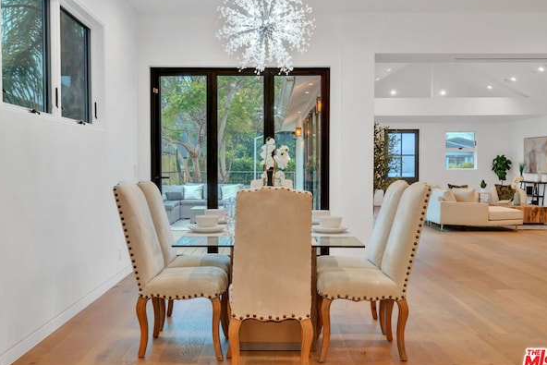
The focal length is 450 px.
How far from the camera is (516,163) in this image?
13601 millimetres

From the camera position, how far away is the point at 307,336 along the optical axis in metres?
2.33

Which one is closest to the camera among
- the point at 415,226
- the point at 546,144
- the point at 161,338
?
the point at 415,226

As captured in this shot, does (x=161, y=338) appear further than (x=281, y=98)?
No

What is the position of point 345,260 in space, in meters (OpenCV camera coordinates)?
(0.51, 0.55, 3.17)

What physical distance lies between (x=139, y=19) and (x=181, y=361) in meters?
4.20

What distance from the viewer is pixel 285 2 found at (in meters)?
3.90

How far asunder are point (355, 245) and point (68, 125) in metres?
2.33

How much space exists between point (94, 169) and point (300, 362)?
8.05 feet

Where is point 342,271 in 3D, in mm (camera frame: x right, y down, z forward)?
(425, 548, 2773)

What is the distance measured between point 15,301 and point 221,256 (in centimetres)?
132

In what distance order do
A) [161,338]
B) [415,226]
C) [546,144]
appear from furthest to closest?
[546,144], [161,338], [415,226]

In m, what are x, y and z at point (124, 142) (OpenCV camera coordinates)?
(-1.61, -0.43, 4.82)

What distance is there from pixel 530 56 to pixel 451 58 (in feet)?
3.04

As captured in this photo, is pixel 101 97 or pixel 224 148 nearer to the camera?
pixel 101 97

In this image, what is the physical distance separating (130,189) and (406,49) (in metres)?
3.94

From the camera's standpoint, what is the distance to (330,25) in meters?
5.38

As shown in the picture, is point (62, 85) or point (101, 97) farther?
point (101, 97)

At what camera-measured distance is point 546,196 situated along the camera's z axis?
11999 mm

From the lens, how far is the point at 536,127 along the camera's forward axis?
1260cm

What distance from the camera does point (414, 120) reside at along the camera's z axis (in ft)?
43.1

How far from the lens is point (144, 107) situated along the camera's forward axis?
17.8 feet

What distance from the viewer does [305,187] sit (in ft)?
18.9
